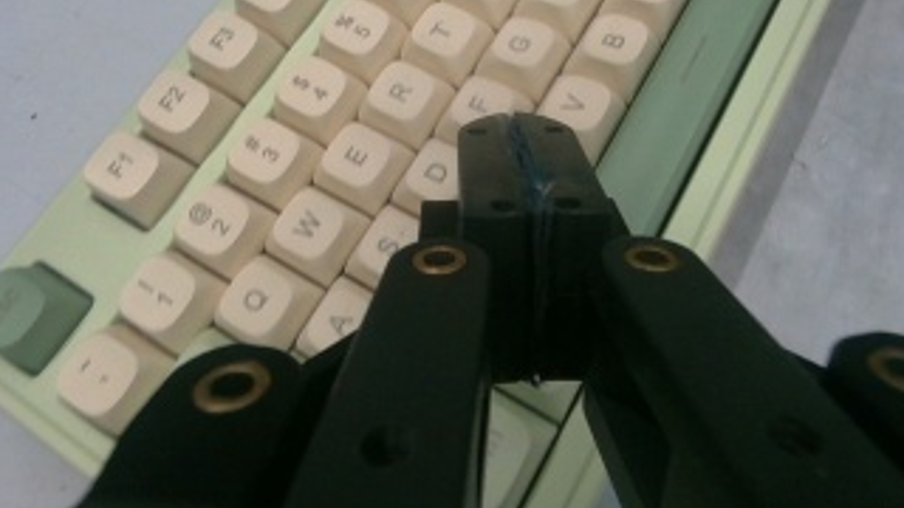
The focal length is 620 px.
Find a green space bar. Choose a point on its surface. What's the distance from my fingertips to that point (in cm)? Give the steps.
Where the fingertips would meet: at (505, 180), depth ~ 10.8 cm
Green space bar: at (651, 156), depth ~ 13.0 cm
Ahead = object depth - fingertip depth = 13.0 - 10.8 = 2.2 cm
Right of the fingertips ~ 3.2 cm
Down from the fingertips ~ -0.6 cm
Total distance = sqrt(ahead**2 + right**2 + down**2) = sqrt(2.2**2 + 3.2**2 + (-0.6)**2) = 3.9 cm
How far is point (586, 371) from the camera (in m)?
0.09
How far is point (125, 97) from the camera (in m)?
0.20
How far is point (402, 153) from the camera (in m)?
0.14
